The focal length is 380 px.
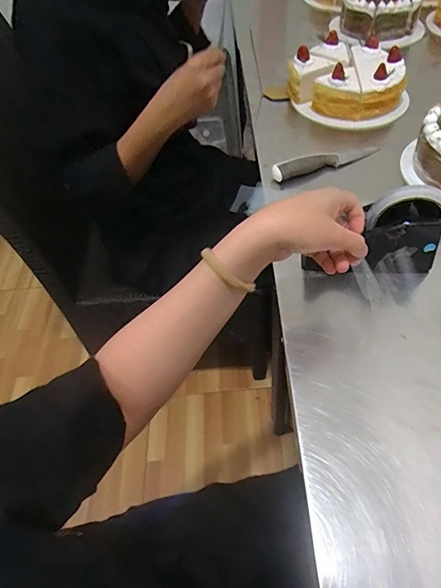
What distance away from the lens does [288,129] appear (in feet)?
2.37

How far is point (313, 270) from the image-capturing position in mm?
471

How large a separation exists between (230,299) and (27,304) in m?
1.30

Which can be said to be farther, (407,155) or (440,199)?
(407,155)

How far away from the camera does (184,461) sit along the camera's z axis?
1.04m

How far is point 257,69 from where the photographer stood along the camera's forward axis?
1.24 meters

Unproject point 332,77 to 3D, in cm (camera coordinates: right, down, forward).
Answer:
(18.4, -34.3, 62.5)

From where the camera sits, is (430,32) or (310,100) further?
(430,32)

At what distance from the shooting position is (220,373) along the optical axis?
45.85 inches

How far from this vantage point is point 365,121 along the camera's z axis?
2.134ft

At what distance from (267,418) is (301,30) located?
1.13 meters

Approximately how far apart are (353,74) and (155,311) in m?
0.55

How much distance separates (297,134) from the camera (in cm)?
72.0

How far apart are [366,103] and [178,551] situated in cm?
69.3

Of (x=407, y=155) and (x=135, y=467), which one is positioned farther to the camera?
(x=135, y=467)

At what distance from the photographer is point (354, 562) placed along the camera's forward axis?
0.33 metres

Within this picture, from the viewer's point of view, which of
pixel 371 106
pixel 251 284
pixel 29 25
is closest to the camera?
pixel 251 284

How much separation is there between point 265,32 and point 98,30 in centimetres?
69.4

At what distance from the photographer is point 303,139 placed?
72.3cm

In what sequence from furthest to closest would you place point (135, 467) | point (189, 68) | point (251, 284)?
1. point (135, 467)
2. point (189, 68)
3. point (251, 284)

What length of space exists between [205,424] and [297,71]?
88.6 centimetres

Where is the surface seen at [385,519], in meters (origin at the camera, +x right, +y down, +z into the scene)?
(0.162, 0.222, 0.343)

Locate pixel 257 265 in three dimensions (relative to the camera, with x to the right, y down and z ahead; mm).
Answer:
(35, -24, 339)
